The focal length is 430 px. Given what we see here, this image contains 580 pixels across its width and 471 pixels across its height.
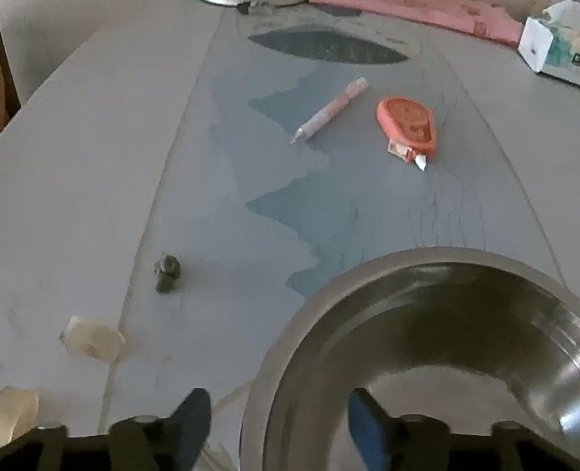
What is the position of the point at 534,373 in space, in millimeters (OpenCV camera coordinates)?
(128, 67, 189)

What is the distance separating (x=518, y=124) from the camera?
1.338 feet

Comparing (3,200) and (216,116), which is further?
(216,116)

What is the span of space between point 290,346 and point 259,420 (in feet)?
0.103

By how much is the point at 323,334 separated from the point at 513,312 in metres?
0.099

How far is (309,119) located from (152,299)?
0.207 metres

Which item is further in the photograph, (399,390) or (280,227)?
(280,227)

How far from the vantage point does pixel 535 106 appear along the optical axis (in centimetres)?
44.8

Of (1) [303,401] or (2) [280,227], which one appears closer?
(1) [303,401]

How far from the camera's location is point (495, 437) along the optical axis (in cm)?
8.3

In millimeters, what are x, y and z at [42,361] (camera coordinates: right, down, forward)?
(-134, 64, 198)

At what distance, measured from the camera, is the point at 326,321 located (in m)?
0.174

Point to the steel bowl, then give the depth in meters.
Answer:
(451, 372), 0.207 meters

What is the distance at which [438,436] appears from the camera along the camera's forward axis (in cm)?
8.5

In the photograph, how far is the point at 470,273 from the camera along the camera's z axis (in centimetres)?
19.1

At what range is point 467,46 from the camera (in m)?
0.550

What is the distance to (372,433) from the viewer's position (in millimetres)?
100

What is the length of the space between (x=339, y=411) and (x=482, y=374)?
83mm
